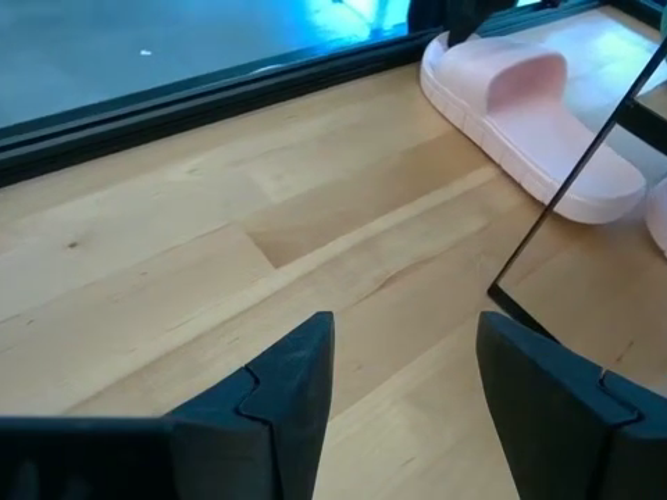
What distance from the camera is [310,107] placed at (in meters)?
0.397

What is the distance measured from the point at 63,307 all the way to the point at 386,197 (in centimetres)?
22.0

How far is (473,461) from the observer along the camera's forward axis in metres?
0.227

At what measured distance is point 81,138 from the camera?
0.322m

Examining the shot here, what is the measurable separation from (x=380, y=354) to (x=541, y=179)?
20.0cm

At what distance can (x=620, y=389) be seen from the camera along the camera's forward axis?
63 mm

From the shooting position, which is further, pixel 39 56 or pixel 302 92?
pixel 39 56

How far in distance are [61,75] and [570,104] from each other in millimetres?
1945

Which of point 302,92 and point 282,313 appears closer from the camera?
point 282,313

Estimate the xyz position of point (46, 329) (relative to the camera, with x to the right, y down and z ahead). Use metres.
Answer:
(-0.153, 0.043, 0.246)

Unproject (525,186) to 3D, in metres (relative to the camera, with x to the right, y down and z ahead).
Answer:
(0.157, -0.052, 0.360)

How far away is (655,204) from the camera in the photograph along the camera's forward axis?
33.9 centimetres

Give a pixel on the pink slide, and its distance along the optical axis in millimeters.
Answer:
(538, 118), 389 millimeters

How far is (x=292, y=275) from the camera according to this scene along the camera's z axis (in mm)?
286

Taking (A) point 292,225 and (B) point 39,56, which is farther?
(B) point 39,56

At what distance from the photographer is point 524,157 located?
35.7 cm

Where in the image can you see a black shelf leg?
[585,159]

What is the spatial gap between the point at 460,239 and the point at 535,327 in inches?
3.12

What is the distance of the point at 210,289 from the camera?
0.897 ft
